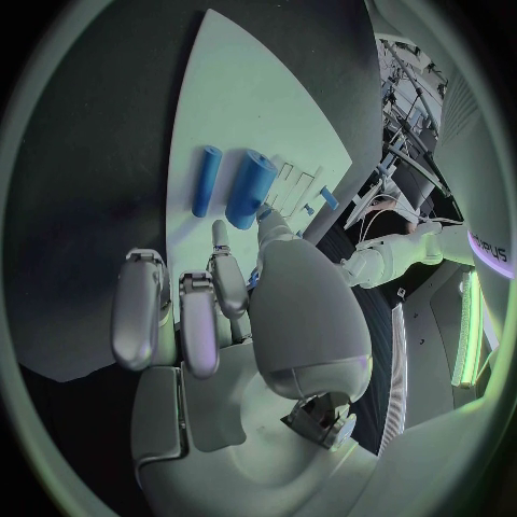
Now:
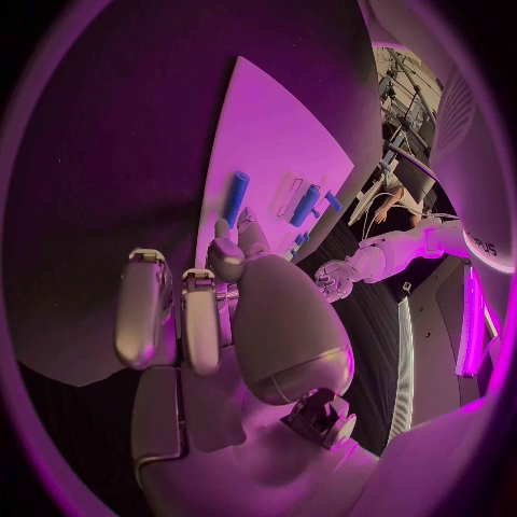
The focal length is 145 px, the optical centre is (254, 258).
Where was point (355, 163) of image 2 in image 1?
[354, 160]
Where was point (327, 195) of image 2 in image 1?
[323, 191]
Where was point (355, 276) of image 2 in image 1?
[352, 280]
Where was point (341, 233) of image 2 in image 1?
[337, 236]
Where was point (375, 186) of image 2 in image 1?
[372, 191]
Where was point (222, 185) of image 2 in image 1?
[190, 163]
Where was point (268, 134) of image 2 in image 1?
[248, 103]
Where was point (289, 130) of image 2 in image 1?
[275, 103]
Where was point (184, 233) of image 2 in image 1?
[149, 220]
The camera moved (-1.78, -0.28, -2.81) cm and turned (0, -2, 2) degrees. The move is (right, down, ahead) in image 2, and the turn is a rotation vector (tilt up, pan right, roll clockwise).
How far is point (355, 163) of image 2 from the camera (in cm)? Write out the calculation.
Match in image 1: (354, 160)
Lens distortion: too large to triangulate
Depth ~ 31.1 cm
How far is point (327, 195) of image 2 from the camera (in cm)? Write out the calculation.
Match in image 1: (323, 191)
Lens distortion: too large to triangulate
Depth ~ 28.9 cm
